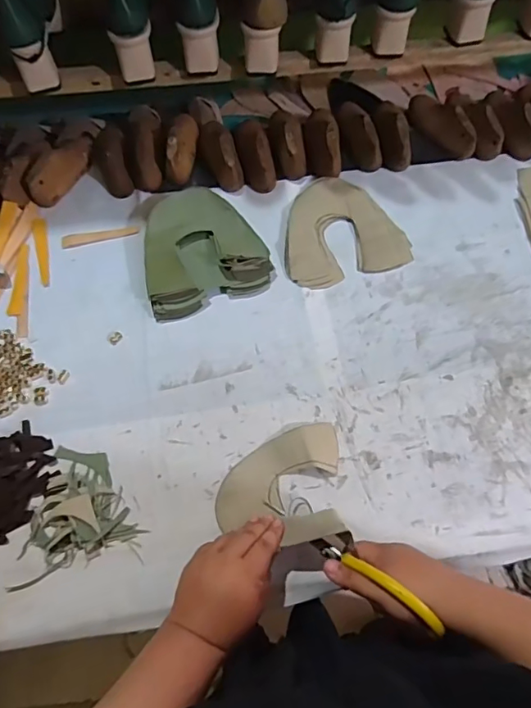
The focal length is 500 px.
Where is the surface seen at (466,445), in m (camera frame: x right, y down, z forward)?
(0.241, 0.110, 0.599)

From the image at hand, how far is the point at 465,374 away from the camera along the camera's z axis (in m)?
0.64

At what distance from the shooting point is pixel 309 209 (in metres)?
0.73

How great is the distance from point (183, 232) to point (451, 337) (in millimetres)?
392

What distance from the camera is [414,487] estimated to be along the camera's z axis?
1.903ft

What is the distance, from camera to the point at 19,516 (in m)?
0.57

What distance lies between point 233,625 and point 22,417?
36.9 cm

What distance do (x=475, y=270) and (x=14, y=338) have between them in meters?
0.64

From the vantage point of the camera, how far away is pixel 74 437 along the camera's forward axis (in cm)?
61.4

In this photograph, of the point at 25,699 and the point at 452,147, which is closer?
the point at 452,147

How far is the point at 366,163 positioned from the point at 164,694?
72.4 centimetres

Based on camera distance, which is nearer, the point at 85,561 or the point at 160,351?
the point at 85,561

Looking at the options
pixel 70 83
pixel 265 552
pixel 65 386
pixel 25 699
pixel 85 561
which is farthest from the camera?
pixel 25 699

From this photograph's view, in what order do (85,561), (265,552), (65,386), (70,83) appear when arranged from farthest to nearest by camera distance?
(70,83) > (65,386) > (85,561) > (265,552)

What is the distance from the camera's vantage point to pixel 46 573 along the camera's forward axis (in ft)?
1.80

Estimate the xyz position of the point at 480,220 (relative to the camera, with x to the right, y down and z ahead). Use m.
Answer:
(0.315, -0.196, 0.732)

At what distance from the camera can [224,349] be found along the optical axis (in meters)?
0.66

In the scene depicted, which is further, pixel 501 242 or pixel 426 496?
pixel 501 242

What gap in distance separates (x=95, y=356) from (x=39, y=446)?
130 millimetres

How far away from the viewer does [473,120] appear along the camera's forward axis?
0.74 meters

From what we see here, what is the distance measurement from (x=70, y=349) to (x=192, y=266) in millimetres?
197

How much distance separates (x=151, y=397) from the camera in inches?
24.97

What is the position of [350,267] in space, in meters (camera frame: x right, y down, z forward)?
(0.120, -0.122, 0.705)
